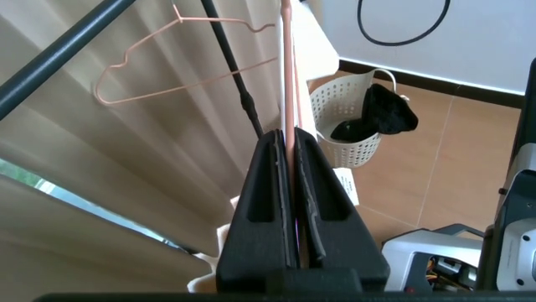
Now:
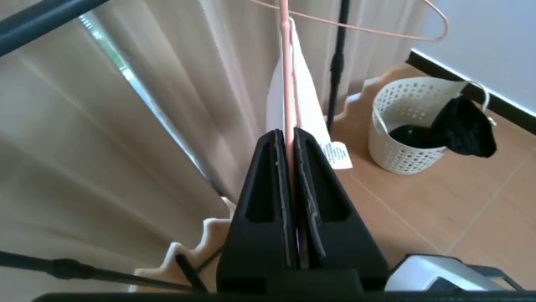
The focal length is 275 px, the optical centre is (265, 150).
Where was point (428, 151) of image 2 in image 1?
[365, 141]
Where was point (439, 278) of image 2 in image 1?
[416, 253]
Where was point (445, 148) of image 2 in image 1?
[377, 133]
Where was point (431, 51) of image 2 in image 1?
[339, 52]
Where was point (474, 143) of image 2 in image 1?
[398, 121]
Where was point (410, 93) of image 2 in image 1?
[334, 94]
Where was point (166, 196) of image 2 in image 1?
[134, 280]
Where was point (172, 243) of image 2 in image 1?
out of view
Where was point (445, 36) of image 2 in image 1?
[344, 37]
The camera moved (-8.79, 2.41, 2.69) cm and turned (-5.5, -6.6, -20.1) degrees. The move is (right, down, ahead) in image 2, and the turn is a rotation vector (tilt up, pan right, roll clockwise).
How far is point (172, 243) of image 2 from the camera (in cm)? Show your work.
Match in image 1: out of view, so can't triangulate
Estimated depth ≈ 125.8 cm
